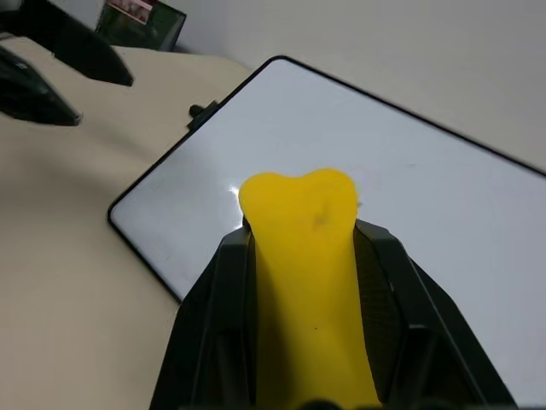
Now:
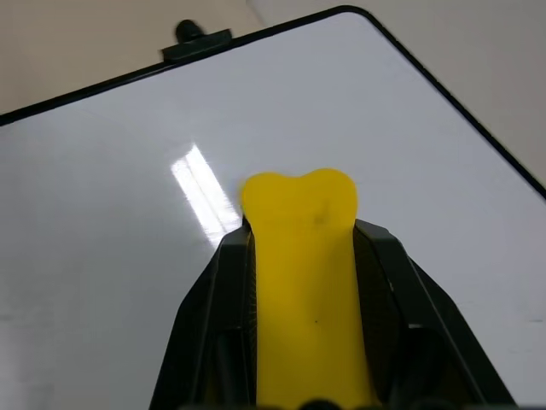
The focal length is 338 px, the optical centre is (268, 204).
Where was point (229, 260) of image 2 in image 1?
on the gripper
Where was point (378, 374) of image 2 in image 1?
on the gripper
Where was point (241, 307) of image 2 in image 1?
on the gripper
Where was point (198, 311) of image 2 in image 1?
on the gripper
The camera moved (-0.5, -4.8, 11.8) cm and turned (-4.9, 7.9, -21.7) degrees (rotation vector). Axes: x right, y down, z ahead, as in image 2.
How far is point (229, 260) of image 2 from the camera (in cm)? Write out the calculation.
Match in image 1: it moves with the camera, so can't triangulate
Depth by eye ≈ 7.7 cm
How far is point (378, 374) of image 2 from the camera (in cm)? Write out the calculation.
Match in image 1: it moves with the camera, so can't triangulate
Depth by eye ≈ 7.2 cm
